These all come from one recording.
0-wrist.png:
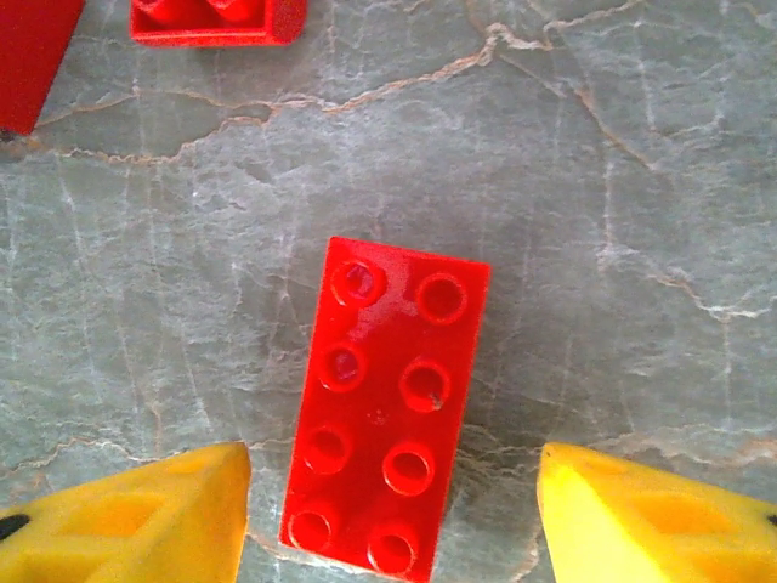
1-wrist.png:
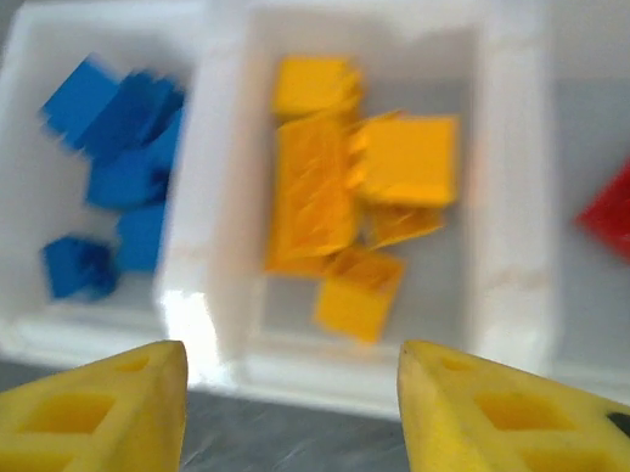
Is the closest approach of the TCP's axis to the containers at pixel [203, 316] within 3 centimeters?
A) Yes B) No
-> B
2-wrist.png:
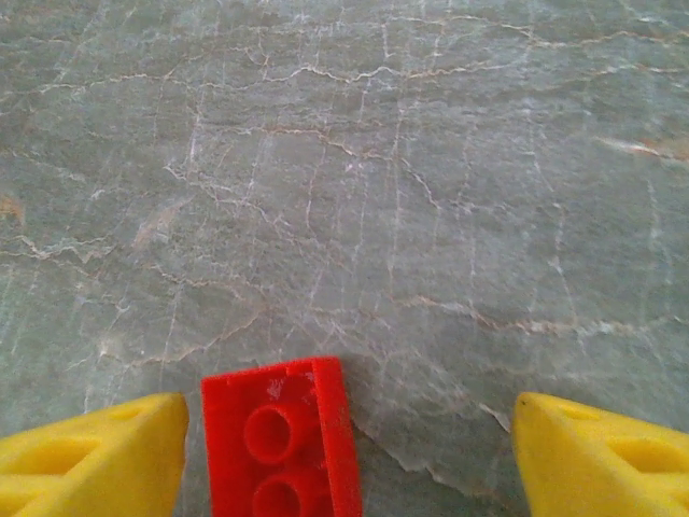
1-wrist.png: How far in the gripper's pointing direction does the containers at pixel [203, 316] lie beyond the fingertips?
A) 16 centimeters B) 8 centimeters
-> B
